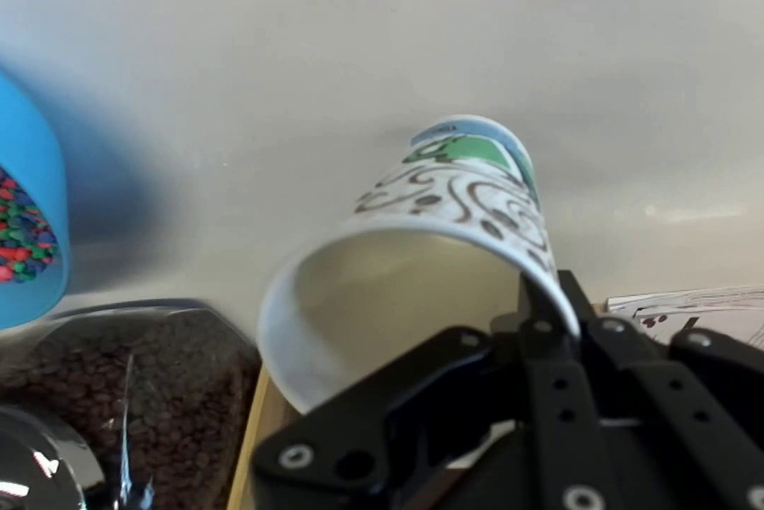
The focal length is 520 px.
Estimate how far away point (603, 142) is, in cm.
28.5
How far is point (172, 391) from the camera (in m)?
0.312
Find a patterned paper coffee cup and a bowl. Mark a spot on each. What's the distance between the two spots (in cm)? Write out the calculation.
Patterned paper coffee cup: pixel (458, 187), depth ≈ 14.2 cm
Bowl: pixel (40, 149), depth ≈ 23.8 cm
Gap in the image plane ≈ 19.2 cm
Depth gap = 23.8 − 14.2 = 9.6 cm
Distance = √(gap in the image plane² + depth gap²) = √(19.2² + 9.6²) = 21.5 cm
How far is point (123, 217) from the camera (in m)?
0.313
